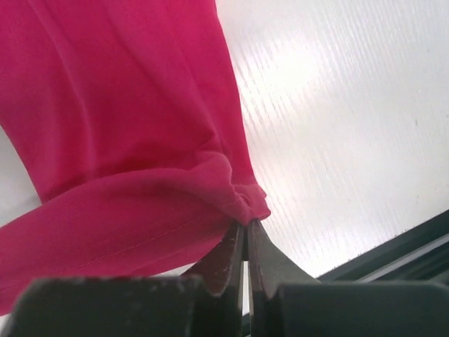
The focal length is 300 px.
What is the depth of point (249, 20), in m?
0.201
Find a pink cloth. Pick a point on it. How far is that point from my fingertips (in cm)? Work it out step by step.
Where the fingertips would meet: pixel (245, 225), depth ≈ 14.9 cm
Pink cloth: pixel (121, 120), depth ≈ 20.0 cm
Forward = object depth - fingertip depth = 20.0 - 14.9 = 5.1 cm
Right of the fingertips ≈ -8.4 cm
Down from the fingertips ≈ -6.4 cm
Straight-line distance = √(forward² + right² + down²) = √(5.1² + (-8.4)² + (-6.4)²) = 11.7 cm
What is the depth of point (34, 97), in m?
0.188
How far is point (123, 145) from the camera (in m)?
0.204
